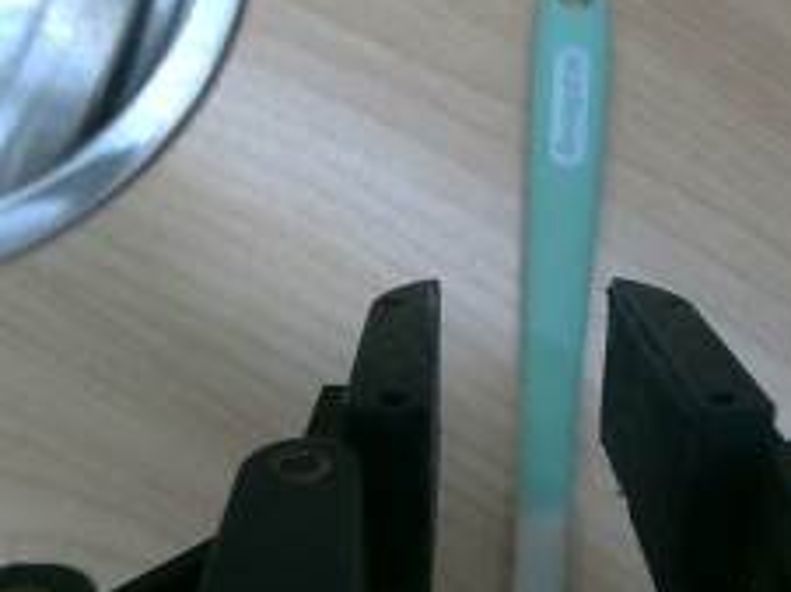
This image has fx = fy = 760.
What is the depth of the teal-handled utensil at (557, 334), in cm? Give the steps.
Actual size: about 1.3 cm
Opposite edges: (518, 333), (584, 336)
Size in pixels = sqrt((584 - 518)^2 + (336 - 333)^2) = 66 px
Distance = focal length * actual size / size in pixels = 760 * 1.3 / 66 = 15.0 cm
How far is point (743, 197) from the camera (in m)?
0.15
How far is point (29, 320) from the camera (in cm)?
14.9
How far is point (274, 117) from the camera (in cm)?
15.5
